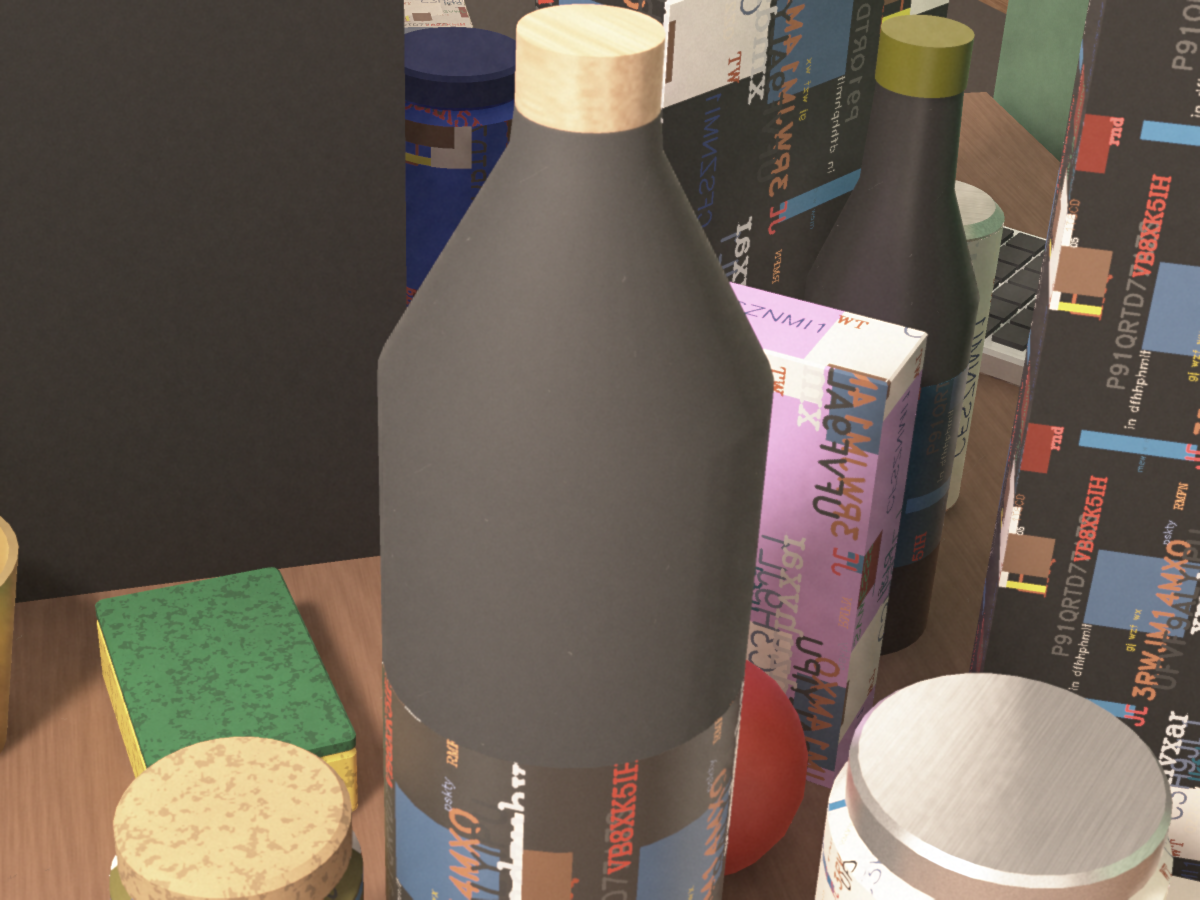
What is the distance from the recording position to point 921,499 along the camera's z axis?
0.709m

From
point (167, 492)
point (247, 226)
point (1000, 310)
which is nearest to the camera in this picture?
point (247, 226)

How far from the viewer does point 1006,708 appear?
1.689 feet

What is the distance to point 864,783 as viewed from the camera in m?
0.488

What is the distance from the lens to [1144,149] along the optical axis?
1.721 feet

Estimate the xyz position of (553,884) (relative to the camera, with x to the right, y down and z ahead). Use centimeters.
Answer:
(-1.1, 10.1, 46.5)

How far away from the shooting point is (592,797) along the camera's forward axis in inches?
17.79

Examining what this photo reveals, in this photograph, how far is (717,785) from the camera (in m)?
0.477

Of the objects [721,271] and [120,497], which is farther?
[120,497]

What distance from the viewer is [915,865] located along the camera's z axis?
47.3 centimetres

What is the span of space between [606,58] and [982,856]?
0.208 m

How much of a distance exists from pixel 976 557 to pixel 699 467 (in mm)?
408

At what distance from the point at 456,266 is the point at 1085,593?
0.264 metres

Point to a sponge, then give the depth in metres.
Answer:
(220, 671), 0.664 metres

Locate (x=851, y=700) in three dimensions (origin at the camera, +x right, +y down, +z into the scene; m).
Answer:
(0.084, 0.084, 0.666)

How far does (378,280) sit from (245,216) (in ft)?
0.180

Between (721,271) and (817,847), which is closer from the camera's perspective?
(721,271)

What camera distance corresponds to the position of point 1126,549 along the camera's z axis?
588 millimetres
